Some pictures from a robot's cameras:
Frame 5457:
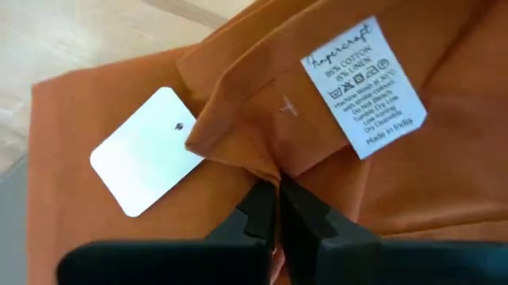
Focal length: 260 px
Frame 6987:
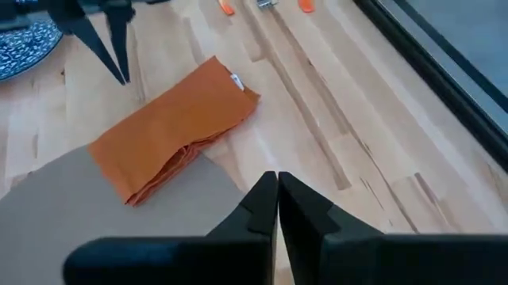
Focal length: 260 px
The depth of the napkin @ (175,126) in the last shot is 36.9 cm.
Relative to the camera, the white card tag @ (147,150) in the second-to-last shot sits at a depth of 11.6 cm.
